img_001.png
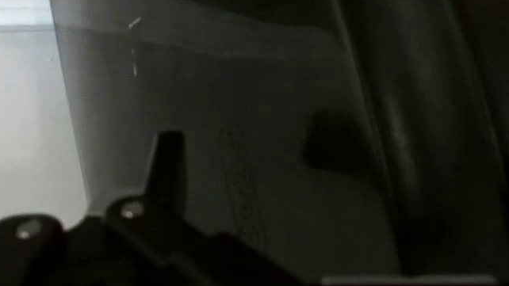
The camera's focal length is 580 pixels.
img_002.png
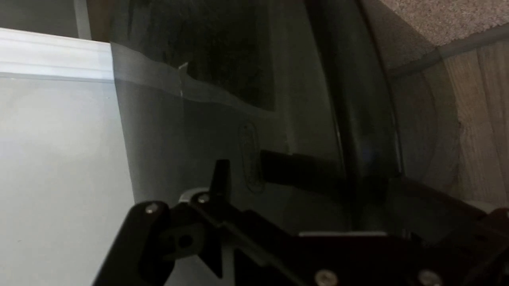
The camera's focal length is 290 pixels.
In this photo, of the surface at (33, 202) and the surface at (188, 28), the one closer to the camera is the surface at (188, 28).
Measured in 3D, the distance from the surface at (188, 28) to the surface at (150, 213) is 15 cm.
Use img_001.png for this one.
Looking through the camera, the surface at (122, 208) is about 11 cm away.
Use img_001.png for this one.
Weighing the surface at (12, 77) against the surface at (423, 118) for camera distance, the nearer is the surface at (423, 118).
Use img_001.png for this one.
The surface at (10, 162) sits 41 cm from the camera.
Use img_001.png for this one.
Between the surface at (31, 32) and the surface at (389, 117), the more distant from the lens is the surface at (31, 32).
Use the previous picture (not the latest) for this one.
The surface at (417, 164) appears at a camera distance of 14 cm.
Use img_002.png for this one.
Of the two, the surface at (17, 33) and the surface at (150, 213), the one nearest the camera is the surface at (150, 213).
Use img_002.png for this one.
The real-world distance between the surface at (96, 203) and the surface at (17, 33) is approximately 24 cm.
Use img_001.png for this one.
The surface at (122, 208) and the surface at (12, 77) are 35 cm apart.
